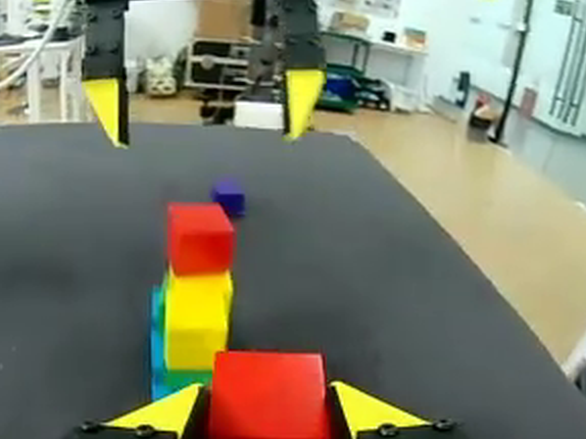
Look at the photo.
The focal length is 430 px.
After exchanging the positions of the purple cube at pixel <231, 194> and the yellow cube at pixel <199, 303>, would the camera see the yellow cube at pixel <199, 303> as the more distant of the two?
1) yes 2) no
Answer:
1
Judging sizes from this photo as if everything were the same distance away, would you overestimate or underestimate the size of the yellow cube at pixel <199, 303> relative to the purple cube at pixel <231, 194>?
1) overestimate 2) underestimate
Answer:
1
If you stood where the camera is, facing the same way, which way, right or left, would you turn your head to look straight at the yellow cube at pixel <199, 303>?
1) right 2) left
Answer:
2
